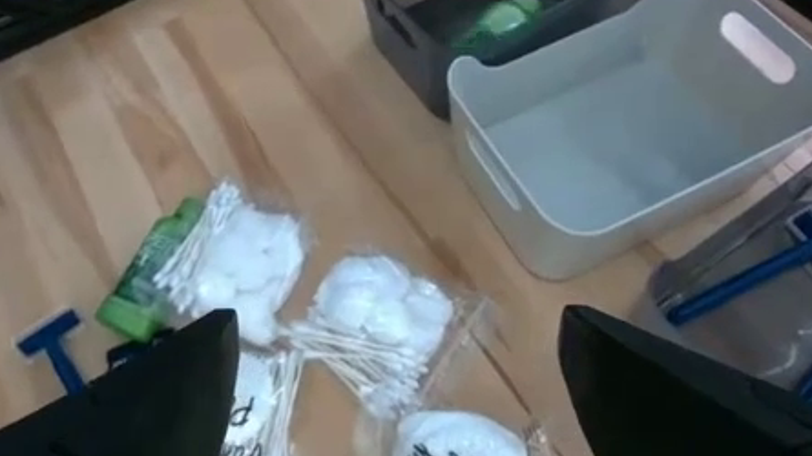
### If a pan meant to centre the blue razor located at (52,349) went the wrong way, which edge of the view would the blue razor located at (52,349) drift toward, left or right?
left

### To remove the blue razor located at (52,349) from the shot by discarding one half, left or right, which half goes?
left

### Using screen coordinates where y increases downward, is the dy needed to move a cursor from the blue razor located at (52,349) to the green bottle located at (148,270) positive or negative?
negative

